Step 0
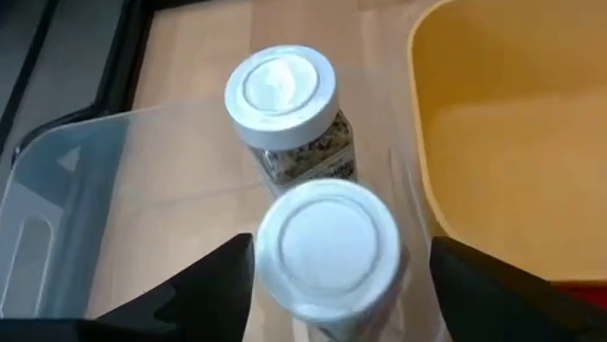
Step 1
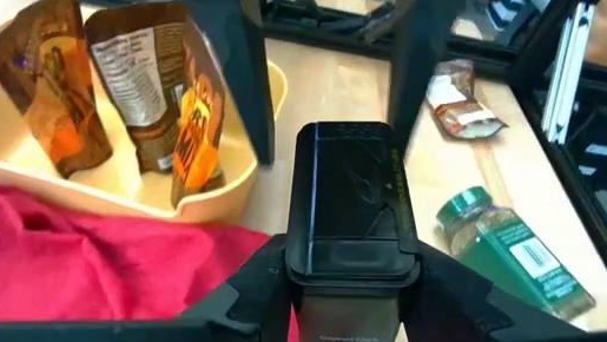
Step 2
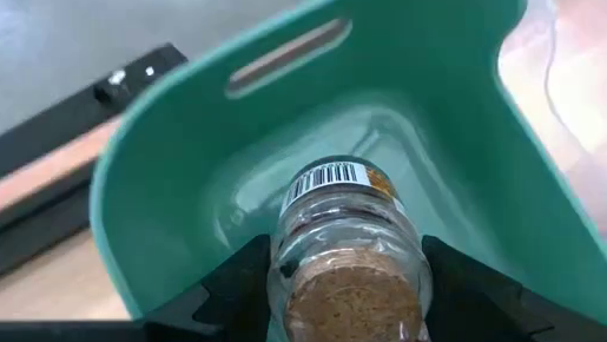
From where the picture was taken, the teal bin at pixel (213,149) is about 0.148 m away.
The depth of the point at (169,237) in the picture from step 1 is 0.217 m.
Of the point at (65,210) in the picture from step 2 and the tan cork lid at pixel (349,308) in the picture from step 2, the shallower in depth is the tan cork lid at pixel (349,308) in the picture from step 2.
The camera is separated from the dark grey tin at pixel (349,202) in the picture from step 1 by 0.097 m.
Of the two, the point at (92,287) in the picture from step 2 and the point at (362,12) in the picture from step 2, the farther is the point at (92,287) in the picture from step 2.
